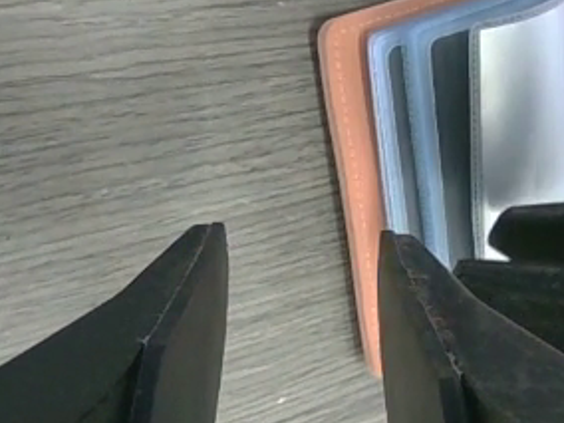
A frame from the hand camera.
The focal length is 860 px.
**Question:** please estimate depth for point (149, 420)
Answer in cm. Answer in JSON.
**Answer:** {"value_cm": 8.2}

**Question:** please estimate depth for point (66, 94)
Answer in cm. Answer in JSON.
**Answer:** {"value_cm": 18.7}

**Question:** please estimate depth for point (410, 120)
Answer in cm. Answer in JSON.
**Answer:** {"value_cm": 22.3}

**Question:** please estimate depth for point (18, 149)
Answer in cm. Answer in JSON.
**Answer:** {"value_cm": 18.5}

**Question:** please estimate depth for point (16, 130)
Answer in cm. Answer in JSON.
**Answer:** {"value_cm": 18.4}

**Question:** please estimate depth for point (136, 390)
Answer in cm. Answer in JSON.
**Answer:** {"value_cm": 8.2}

